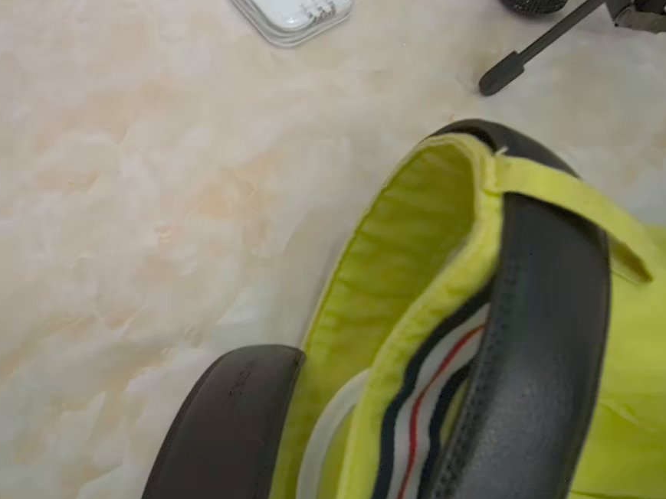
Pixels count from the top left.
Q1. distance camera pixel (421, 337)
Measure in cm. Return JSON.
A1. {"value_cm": 14.5}

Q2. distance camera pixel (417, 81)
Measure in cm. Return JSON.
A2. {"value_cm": 30.9}

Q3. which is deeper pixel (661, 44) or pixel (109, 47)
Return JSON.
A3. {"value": "pixel (661, 44)"}

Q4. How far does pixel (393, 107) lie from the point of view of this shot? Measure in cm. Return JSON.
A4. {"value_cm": 29.7}

